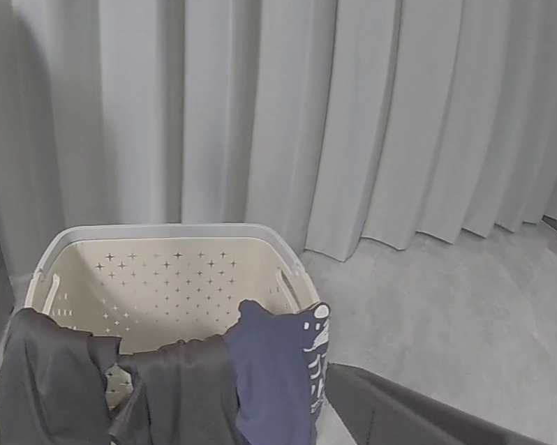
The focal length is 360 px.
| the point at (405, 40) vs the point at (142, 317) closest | The point at (142, 317) |
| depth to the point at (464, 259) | 132 cm |
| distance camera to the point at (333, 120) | 101 cm |
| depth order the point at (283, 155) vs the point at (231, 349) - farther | The point at (283, 155) |
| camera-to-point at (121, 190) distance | 88 cm |
